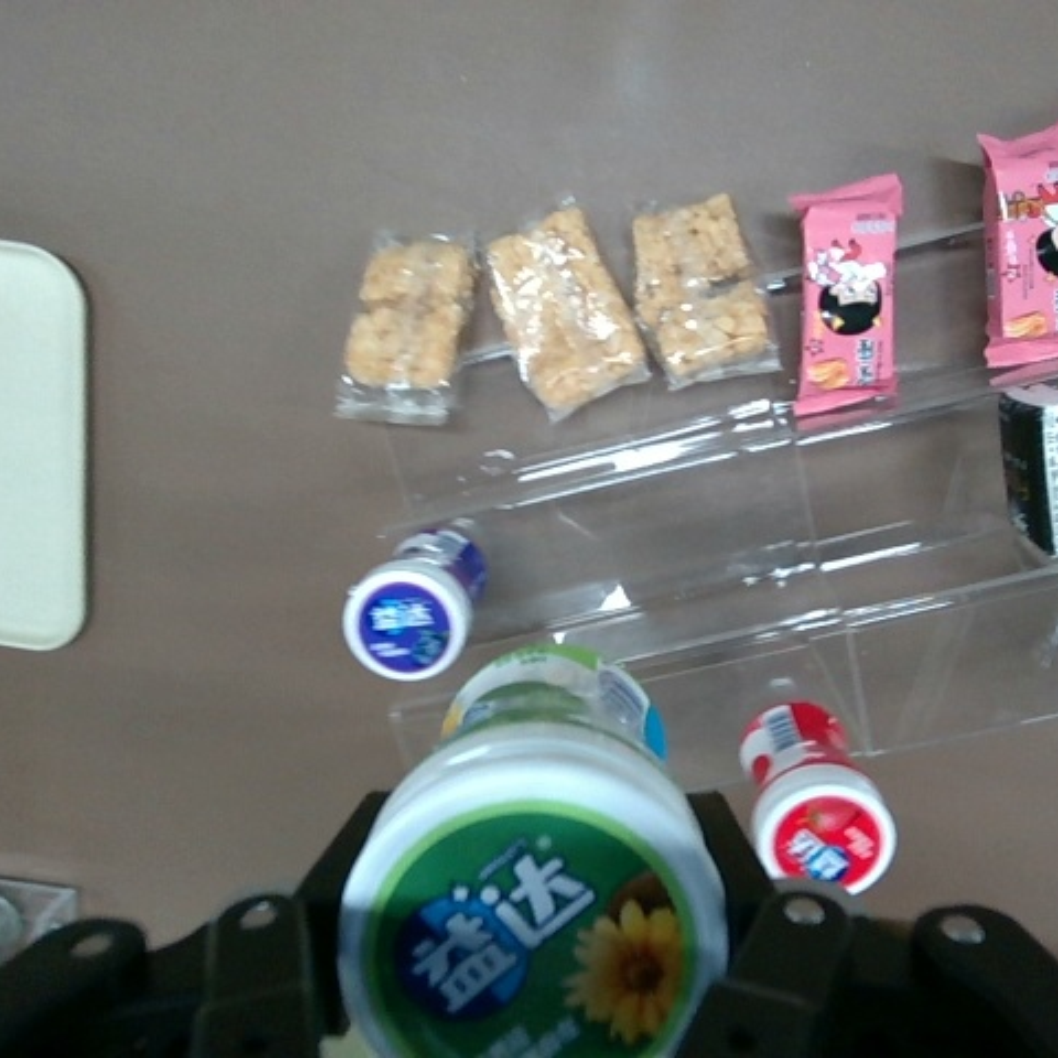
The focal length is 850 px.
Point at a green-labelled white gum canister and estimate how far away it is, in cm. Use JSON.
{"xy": [536, 893], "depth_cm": 11.6}
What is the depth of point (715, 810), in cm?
13.5
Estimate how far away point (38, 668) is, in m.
0.588
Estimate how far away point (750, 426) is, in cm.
52.7
